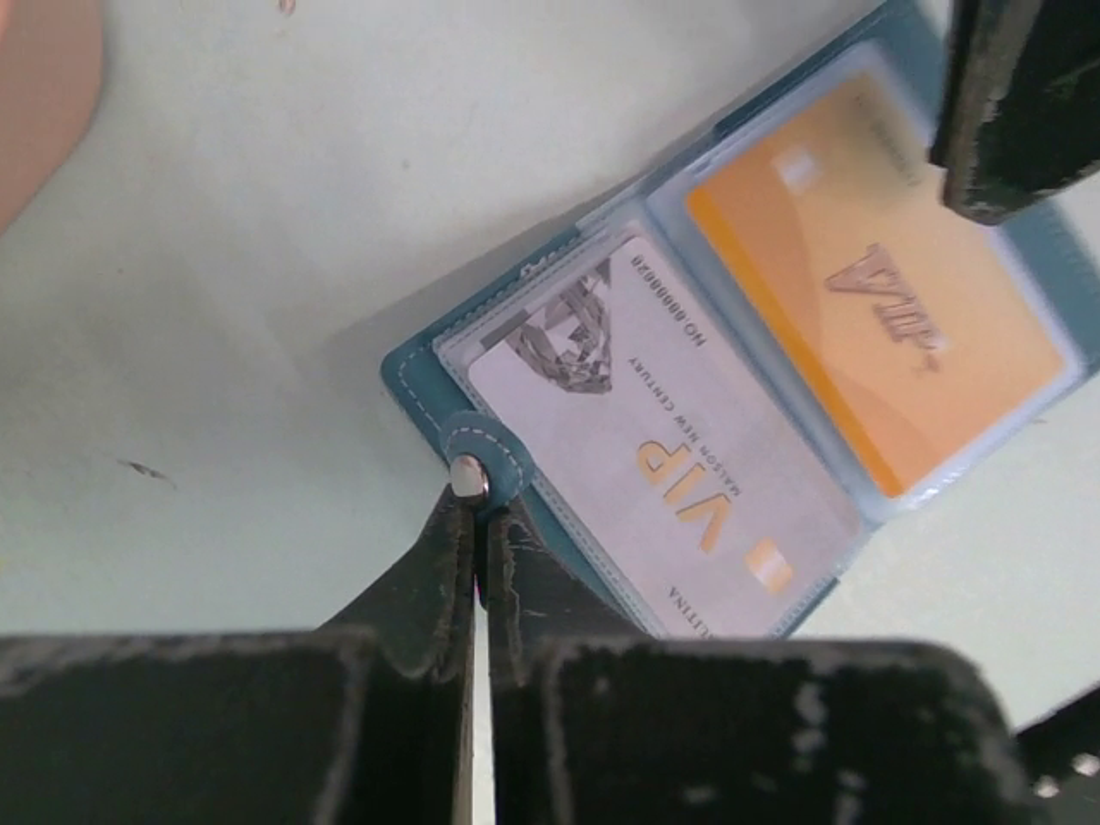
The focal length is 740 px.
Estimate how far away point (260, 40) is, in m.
0.175
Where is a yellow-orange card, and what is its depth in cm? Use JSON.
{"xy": [891, 291], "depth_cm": 16.7}
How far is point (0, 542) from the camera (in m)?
0.177
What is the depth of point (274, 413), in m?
0.179
